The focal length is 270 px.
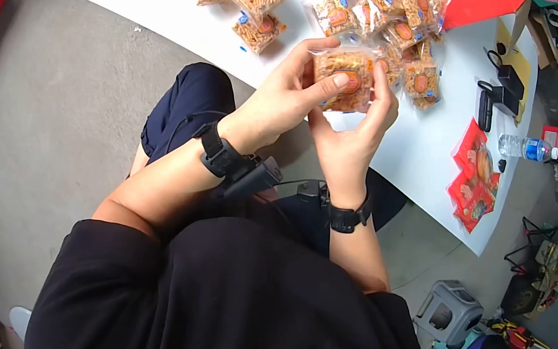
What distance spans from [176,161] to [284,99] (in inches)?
5.11

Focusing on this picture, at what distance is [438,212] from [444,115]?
9.42 inches

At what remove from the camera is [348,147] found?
28.3 centimetres

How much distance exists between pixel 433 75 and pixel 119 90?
0.900 m

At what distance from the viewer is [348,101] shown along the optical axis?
297mm

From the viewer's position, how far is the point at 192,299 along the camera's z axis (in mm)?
169

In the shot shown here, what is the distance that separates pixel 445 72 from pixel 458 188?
0.287 metres

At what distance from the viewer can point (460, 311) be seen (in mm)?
1151

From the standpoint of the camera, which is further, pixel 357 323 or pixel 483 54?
pixel 483 54

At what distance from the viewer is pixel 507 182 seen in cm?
71.3

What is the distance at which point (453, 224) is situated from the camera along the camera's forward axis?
628mm

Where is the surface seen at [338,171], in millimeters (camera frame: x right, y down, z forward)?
(67, -3, 299)

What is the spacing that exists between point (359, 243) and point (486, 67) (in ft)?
2.202

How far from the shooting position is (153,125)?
59.9 cm

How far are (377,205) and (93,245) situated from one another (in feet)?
1.698

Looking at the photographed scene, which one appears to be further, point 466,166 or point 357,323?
point 466,166

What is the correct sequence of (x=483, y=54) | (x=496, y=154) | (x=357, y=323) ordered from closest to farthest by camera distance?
(x=357, y=323) → (x=483, y=54) → (x=496, y=154)

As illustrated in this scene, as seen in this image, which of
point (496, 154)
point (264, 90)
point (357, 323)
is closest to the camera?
point (357, 323)

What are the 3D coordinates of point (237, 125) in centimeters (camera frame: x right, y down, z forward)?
(-4.1, -4.9, 26.2)

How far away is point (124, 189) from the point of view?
277mm

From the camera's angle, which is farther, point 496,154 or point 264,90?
point 496,154

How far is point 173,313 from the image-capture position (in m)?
0.152

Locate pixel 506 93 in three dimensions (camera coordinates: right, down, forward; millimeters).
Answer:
(660, -219, 541)
